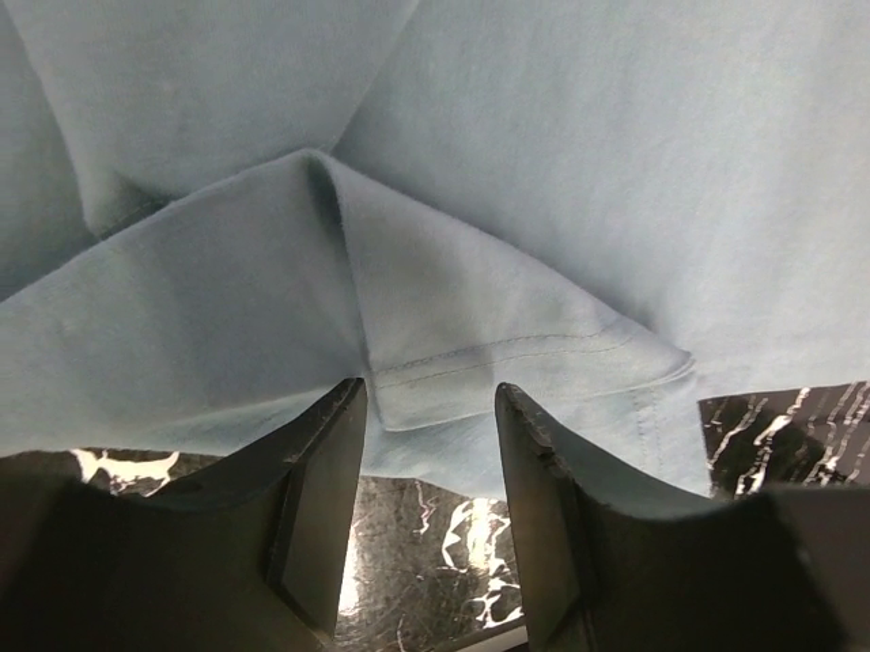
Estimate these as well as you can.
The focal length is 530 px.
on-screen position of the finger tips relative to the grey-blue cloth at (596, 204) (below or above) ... Below
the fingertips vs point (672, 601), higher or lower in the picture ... Higher
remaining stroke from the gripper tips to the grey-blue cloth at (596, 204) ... 5.4 cm
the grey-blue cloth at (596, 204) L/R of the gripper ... Right
